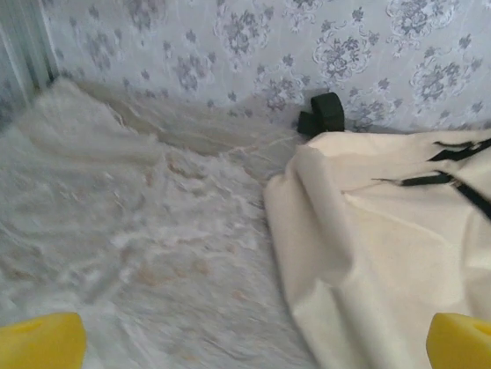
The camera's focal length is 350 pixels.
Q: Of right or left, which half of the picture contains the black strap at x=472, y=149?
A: right
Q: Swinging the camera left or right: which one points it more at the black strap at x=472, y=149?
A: right
